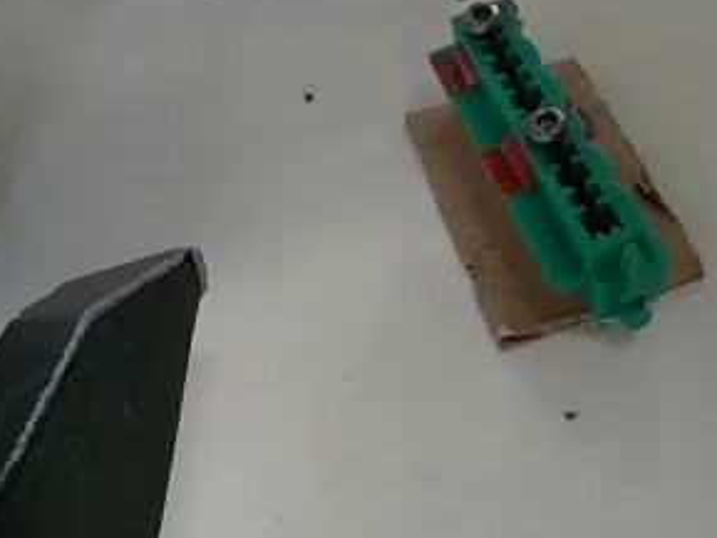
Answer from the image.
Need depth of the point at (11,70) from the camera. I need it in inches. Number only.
6.6

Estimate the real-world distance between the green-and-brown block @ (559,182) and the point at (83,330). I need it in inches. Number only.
2.4

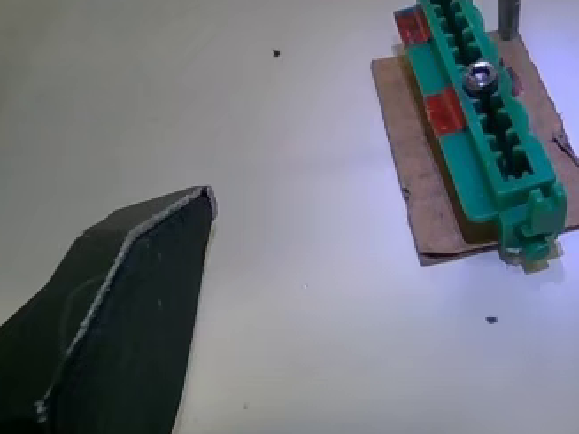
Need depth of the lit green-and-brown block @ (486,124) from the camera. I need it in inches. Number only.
3.8

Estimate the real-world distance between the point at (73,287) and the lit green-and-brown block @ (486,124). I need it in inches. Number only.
2.3

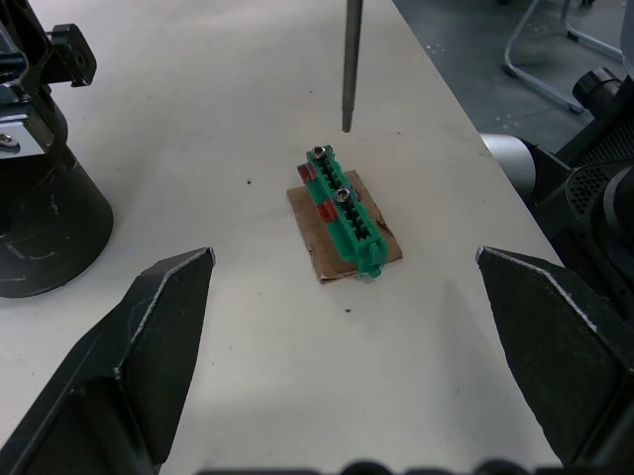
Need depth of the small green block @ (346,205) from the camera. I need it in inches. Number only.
4.8

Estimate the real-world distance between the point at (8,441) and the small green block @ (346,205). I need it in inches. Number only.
3.8

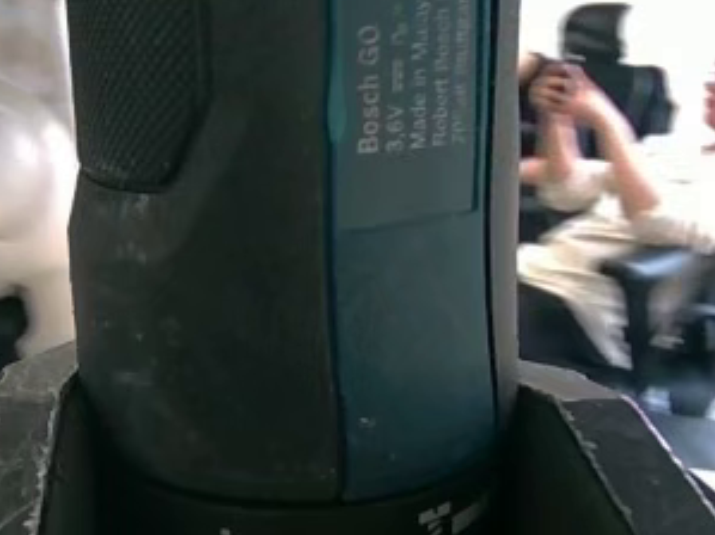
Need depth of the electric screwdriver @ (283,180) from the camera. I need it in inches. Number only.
2.6

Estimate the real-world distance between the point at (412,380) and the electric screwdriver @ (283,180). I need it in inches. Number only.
0.8

